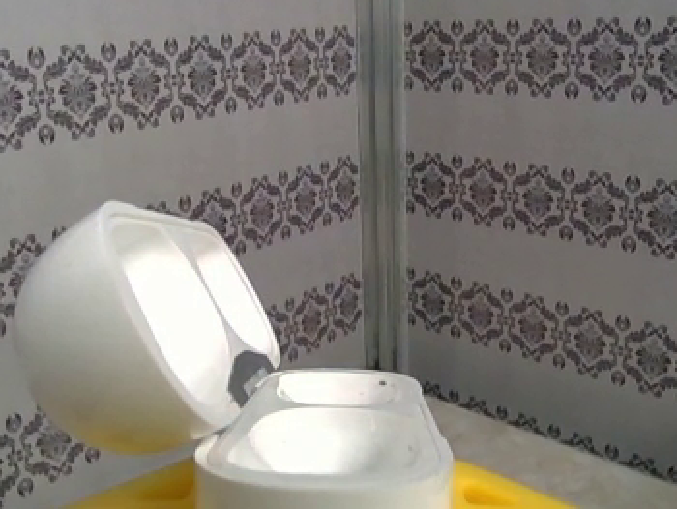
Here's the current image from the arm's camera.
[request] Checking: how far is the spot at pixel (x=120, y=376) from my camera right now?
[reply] About 6.5 centimeters from the camera.
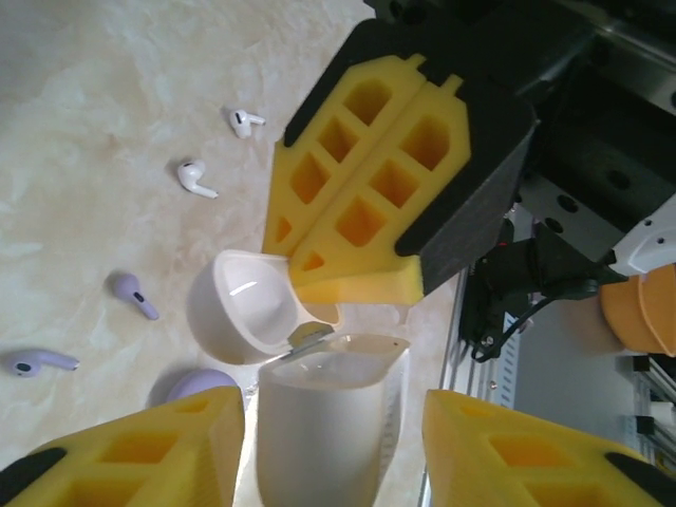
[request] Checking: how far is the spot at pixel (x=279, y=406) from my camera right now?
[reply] About 7.6 centimeters from the camera.
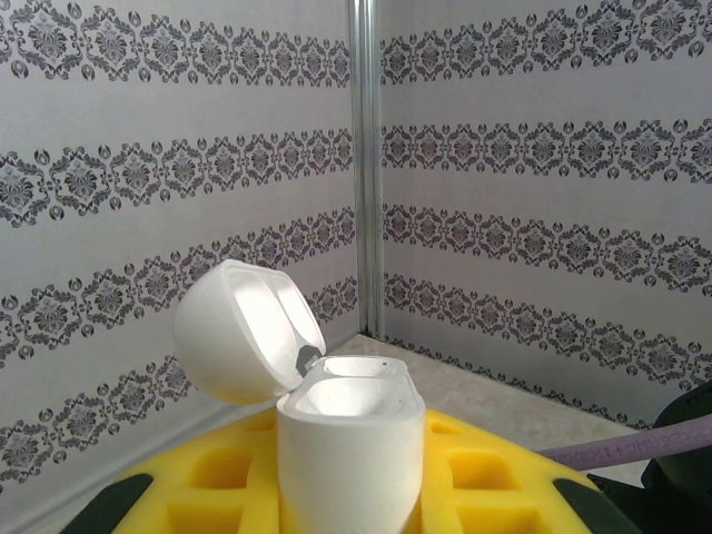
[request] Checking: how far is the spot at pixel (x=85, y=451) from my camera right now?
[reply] About 50.7 centimeters from the camera.
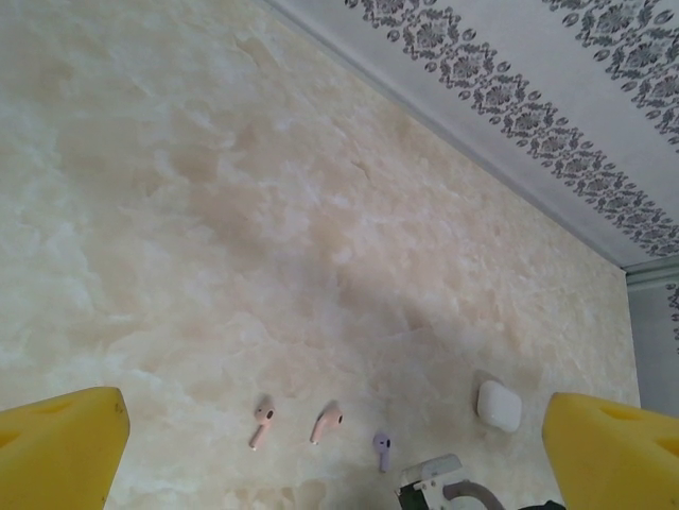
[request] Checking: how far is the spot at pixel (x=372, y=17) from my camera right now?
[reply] About 45.2 centimeters from the camera.
